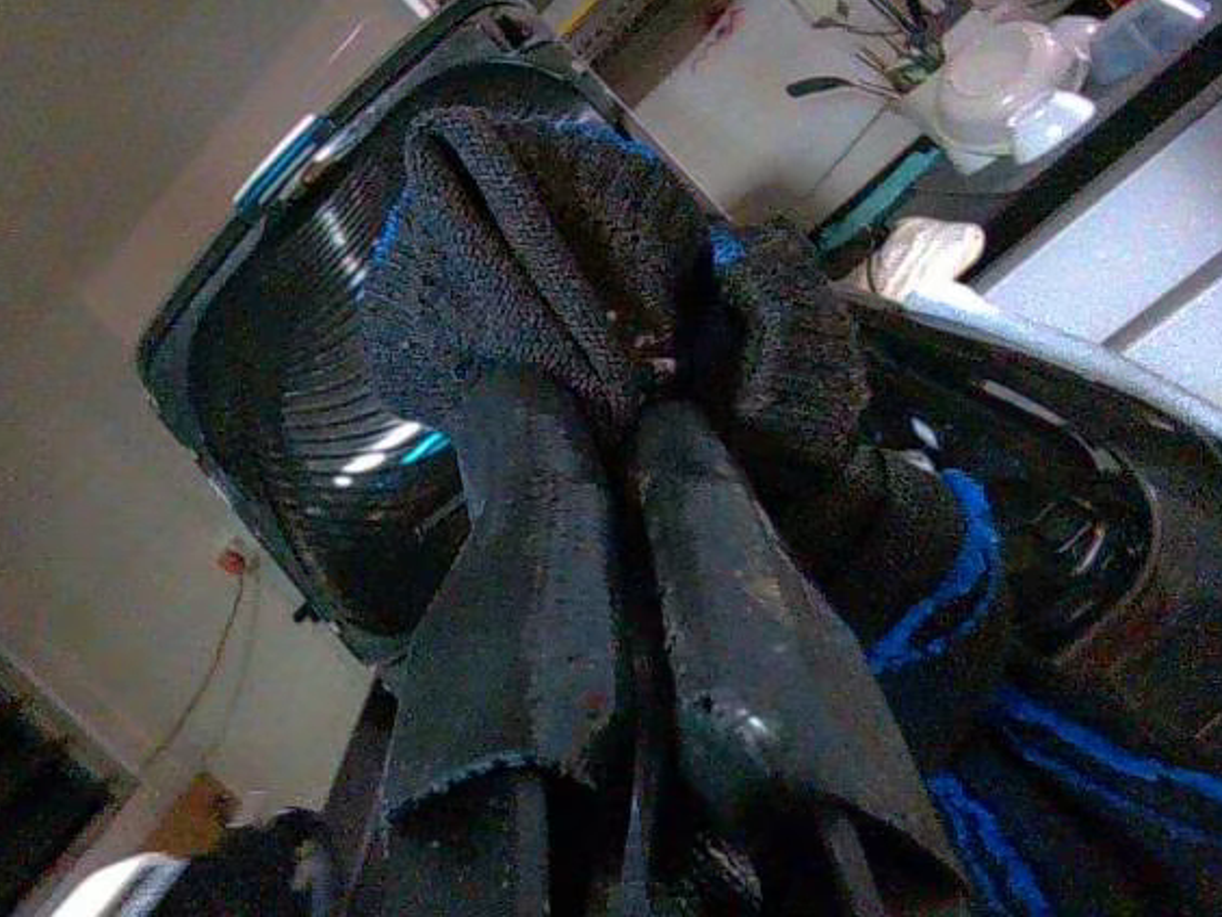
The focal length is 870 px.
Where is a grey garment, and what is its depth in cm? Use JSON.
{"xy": [544, 246], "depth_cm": 9.9}
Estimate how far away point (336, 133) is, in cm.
76.1
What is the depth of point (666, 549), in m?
0.067
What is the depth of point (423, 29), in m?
0.743
